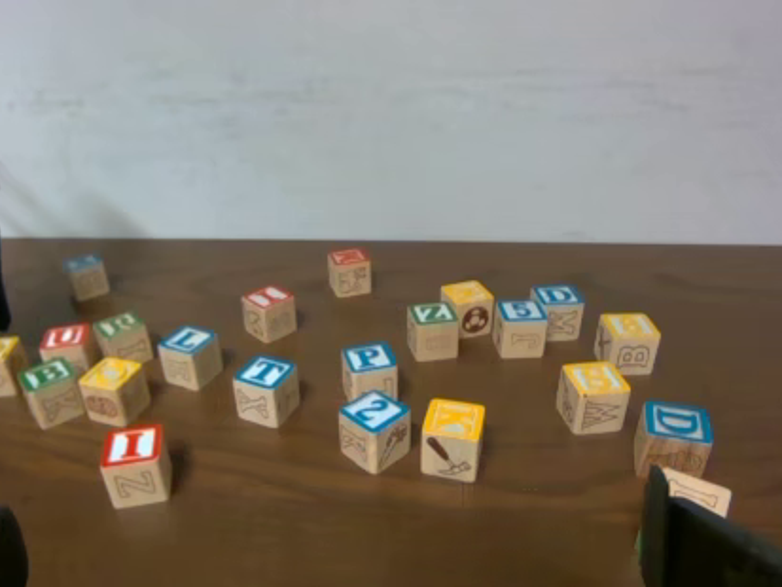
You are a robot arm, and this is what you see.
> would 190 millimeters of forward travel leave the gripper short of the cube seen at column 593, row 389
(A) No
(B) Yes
B
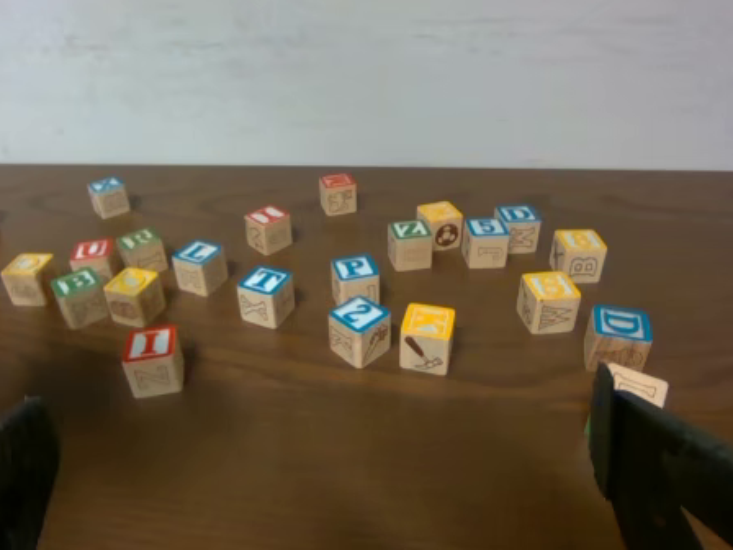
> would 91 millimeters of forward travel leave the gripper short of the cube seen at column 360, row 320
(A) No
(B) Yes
B
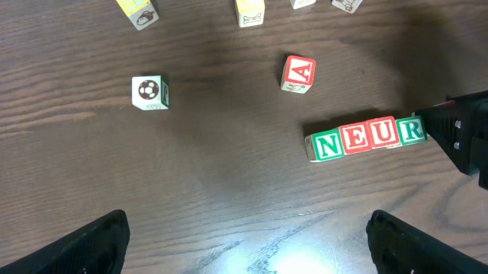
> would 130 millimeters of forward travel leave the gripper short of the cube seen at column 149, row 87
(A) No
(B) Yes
B
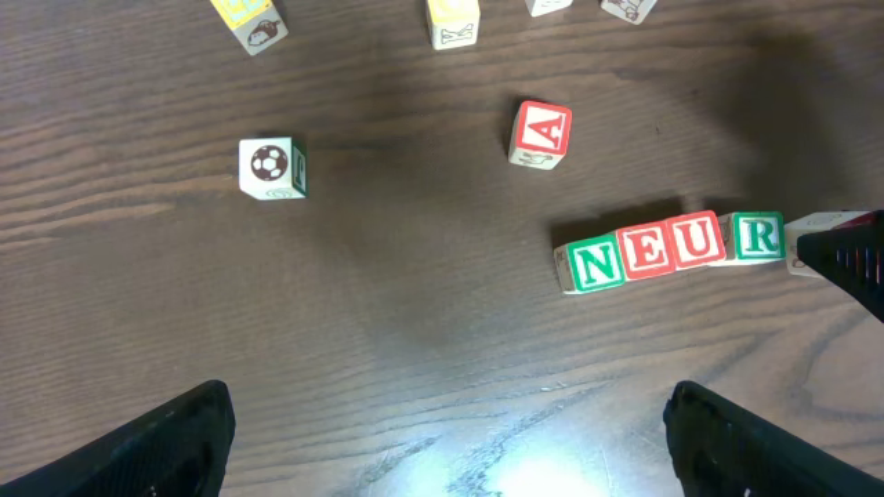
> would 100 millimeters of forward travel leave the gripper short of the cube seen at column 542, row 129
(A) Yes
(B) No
A
